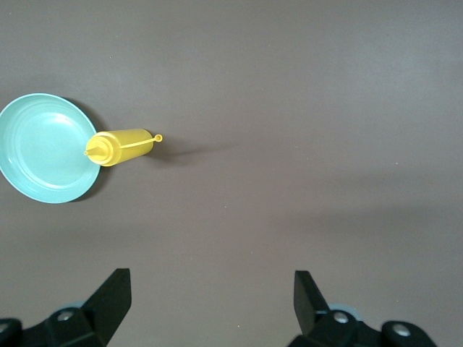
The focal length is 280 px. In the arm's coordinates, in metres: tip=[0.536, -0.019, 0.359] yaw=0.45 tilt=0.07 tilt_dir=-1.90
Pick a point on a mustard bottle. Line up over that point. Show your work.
Mustard bottle: pixel (119, 147)
Where the gripper would land: (235, 174)
Error right in the image ≈ -0.154 m
Error up in the image ≈ 0.060 m
Image right, in the arm's axes = (cos(yaw), sin(yaw)) = (cos(0.45), sin(0.45)) = (0.900, 0.435)
Image up, in the arm's axes = (-sin(yaw), cos(yaw)) = (-0.435, 0.900)
Move = error right × image right + error up × image up = -0.154 × (0.900, 0.435) + 0.060 × (-0.435, 0.900) = (-0.165, -0.013) m
Goal = tip + move = (0.536, -0.019) + (-0.165, -0.013) = (0.371, -0.032) m
Length of the move = √((-0.165)² + (-0.013)²) = 0.166 m
Lined up already (within 0.02 m)? 0.166 ≥ 0.02, so no
